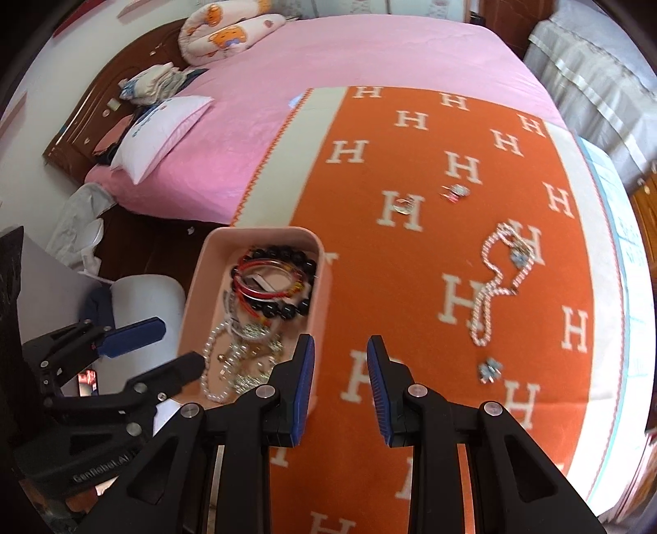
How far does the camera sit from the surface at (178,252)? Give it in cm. Around 115.3 centimetres.
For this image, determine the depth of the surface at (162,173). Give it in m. Around 0.616 metres.
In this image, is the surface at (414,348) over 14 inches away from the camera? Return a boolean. False
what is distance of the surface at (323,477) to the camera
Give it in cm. Around 17.9 centimetres.
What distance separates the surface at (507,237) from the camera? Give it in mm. Around 226 millimetres.
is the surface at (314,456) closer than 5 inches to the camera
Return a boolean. False
